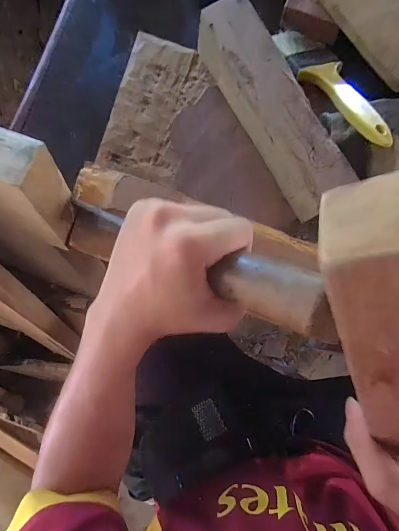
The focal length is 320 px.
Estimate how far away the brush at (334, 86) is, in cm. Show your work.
Edge pixels: (274, 34), (392, 145)
Physical span parallel to the image plane ≈ 14.5 cm
Apparent span = √((392 - 274)² + (145 - 34)²) = 162 px
Depth = focal length × physical span / apparent span = 320 × 14.5 / 162 = 28.6 cm
